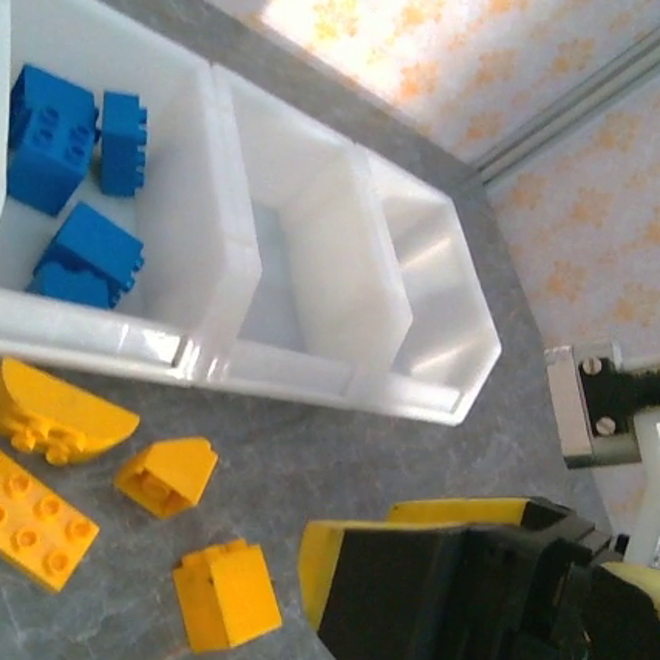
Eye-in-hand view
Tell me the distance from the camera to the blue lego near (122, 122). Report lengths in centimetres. ~32.1 cm
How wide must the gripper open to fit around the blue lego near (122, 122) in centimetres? ~2.3 cm
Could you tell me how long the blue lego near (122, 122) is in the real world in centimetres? ~5.5 cm
